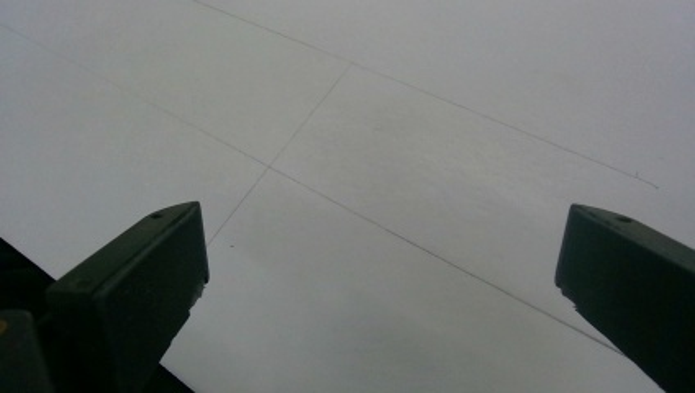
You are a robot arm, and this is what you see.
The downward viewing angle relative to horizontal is 64°.
